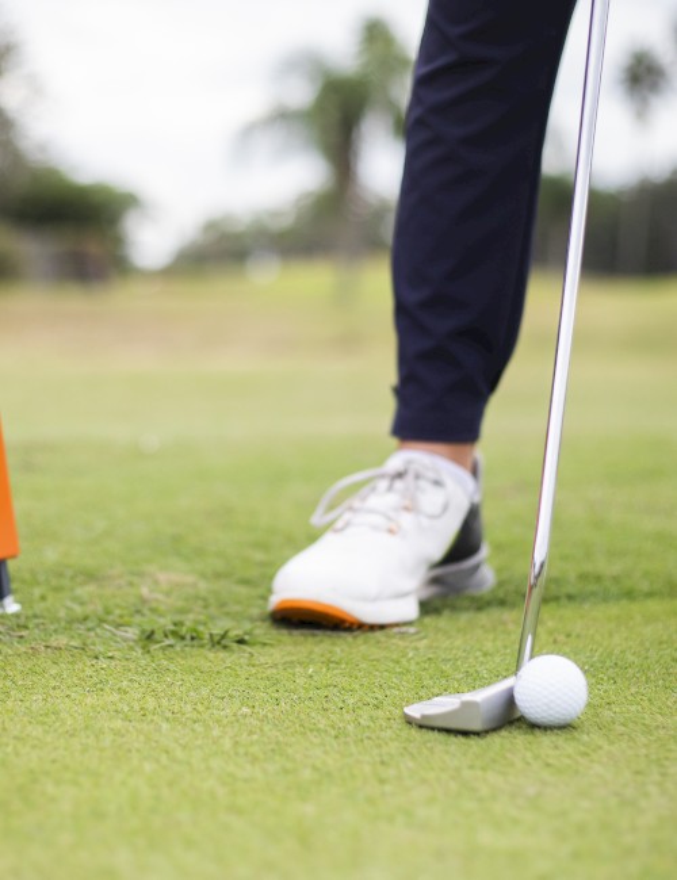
Measured from the camera, the shoe sole at 344,612 is 112cm away.
From the camera, the shoelace at 377,492 is more distant than the point at 205,643 by 16cm.
The direct distance between the shoelace at 377,492 and the putter head at 467,710 works out to 36cm.
The image puts the putter head at a depth of 88cm.
Of the golf ball at 550,691 and the point at 531,62, the one nearer the lens is the golf ball at 550,691.
Taking depth into account, the shoe sole at 344,612 and the golf ball at 550,691 are 25cm apart.
The distance between the lens and the point at 523,103 is 120cm.
